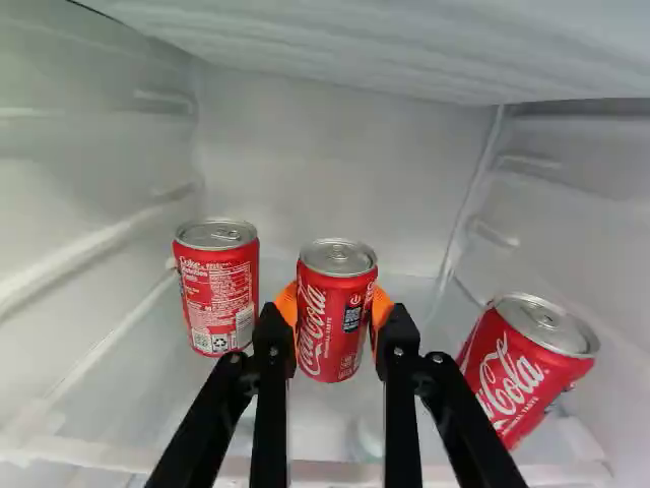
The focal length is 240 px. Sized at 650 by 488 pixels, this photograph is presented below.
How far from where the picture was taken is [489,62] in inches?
5.10

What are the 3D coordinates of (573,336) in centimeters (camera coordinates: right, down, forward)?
(13.1, 4.5, 13.1)

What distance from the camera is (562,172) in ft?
0.74

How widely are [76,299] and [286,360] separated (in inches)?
6.71

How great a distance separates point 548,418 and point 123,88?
436mm

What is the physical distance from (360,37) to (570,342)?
19.5 cm

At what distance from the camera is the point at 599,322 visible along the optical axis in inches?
7.18

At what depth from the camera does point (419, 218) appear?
1.166 feet

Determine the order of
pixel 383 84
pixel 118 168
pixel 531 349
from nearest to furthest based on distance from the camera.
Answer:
pixel 531 349
pixel 118 168
pixel 383 84

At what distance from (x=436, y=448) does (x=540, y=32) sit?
0.24m

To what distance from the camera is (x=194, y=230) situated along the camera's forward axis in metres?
0.17

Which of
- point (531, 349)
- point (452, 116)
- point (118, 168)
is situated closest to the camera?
point (531, 349)

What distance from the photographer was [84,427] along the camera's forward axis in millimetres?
150

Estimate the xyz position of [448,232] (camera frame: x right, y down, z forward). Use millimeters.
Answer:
(170, -33, 365)

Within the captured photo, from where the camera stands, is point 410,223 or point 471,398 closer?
point 471,398

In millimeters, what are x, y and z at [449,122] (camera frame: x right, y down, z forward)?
(143, -165, 303)

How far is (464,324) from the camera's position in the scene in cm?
31.1

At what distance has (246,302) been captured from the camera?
0.617 feet

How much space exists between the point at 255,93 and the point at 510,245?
34.8cm

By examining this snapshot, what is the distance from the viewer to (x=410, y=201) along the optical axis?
0.34 meters

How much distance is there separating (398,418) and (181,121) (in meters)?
0.33

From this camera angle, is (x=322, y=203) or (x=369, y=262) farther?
(x=322, y=203)

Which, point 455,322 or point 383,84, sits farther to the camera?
point 455,322
